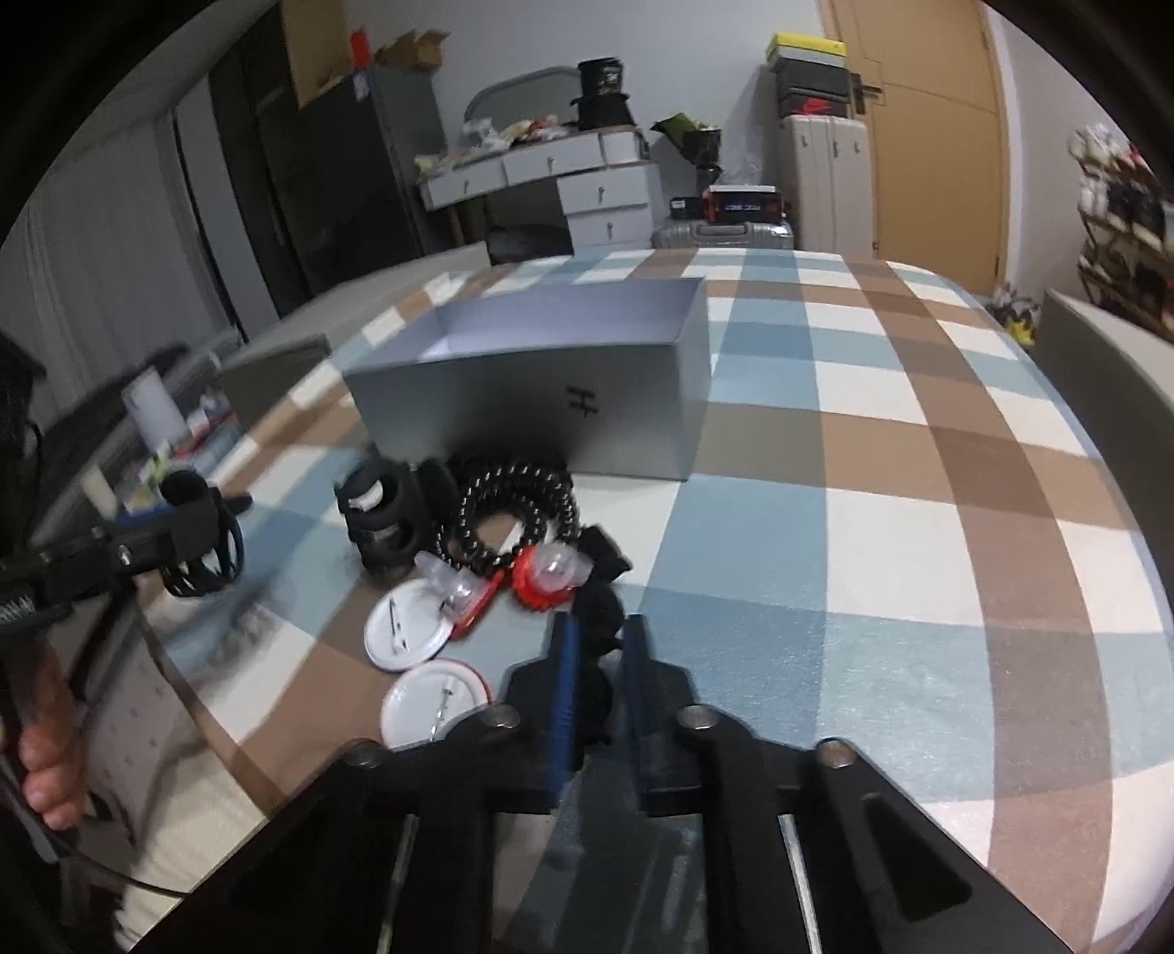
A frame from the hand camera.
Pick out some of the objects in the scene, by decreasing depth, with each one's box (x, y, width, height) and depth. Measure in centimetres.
- silver suitcase: [652, 221, 142, 29], 124.6 cm
- black coiled cord: [438, 463, 142, 113], 19.1 cm
- black plastic part: [416, 458, 44, 69], 17.7 cm
- black plastic part: [335, 455, 101, 118], 17.1 cm
- gray open box: [344, 279, 367, 200], 16.9 cm
- round white badge: [364, 578, 89, 93], 15.8 cm
- black plastic part: [577, 525, 55, 58], 15.4 cm
- round white badge: [381, 659, 110, 90], 13.7 cm
- black plastic part: [572, 576, 52, 85], 13.1 cm

